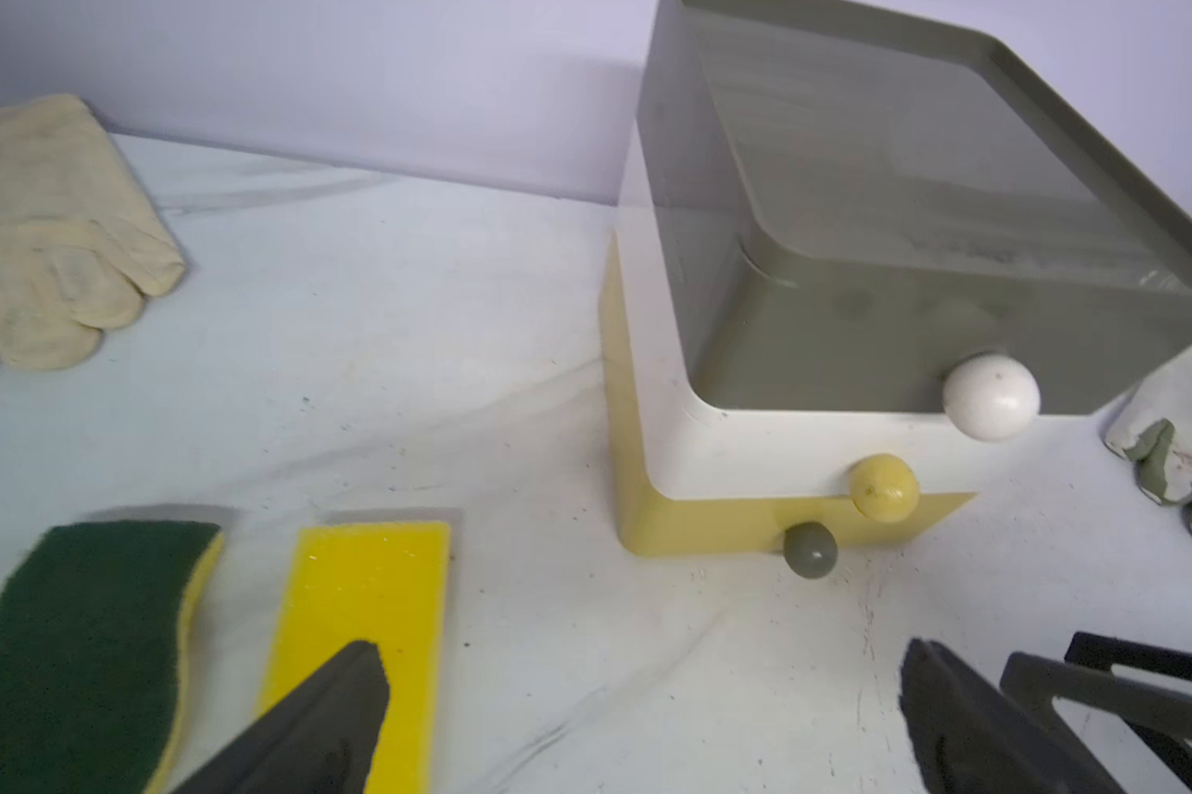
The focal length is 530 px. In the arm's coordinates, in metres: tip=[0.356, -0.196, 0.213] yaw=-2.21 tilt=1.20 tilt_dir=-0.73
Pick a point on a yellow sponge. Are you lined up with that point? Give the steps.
Yellow sponge: pixel (370, 572)
Spot straight below the gripper: (553, 792)
Error right in the picture ≈ -0.099 m
Error up in the picture ≈ 0.076 m
Picture right, in the arm's axes = (cos(yaw), sin(yaw)) = (cos(-2.21), sin(-2.21)) = (-0.597, -0.803)
Picture up, in the arm's axes = (-sin(yaw), cos(yaw)) = (0.803, -0.597)
Move = error right · picture right + error up · picture up = -0.099 · (-0.597, -0.803) + 0.076 · (0.803, -0.597) = (0.120, 0.034) m
New position = tip + move = (0.356, -0.196) + (0.120, 0.034) = (0.476, -0.162) m
Length of the move = √(0.120² + 0.034²) = 0.125 m
Lined up (within 0.02 m)? 0.125 ≥ 0.02, so no
